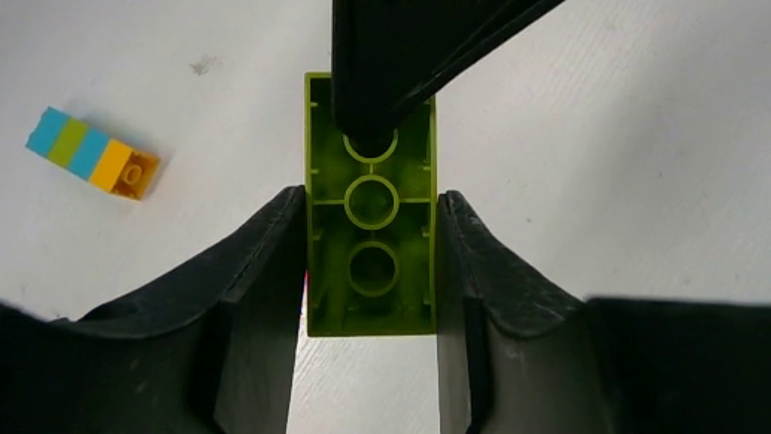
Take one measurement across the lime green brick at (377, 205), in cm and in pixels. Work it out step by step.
Real size ≈ 3.0 cm
Edges: (307, 205), (434, 205)
Apparent size = 434 − 307 = 127 px
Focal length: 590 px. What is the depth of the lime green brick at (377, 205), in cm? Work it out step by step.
Depth = focal length × real size ÷ apparent size = 590 × 3.0 ÷ 127 = 13.9 cm
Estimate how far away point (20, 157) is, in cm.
42.1
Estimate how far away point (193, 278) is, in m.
0.089
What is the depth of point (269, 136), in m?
0.383
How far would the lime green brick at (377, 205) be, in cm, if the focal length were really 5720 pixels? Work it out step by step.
Depth = focal length × real size ÷ apparent size = 5720 × 3.0 ÷ 127 = 135.1 cm
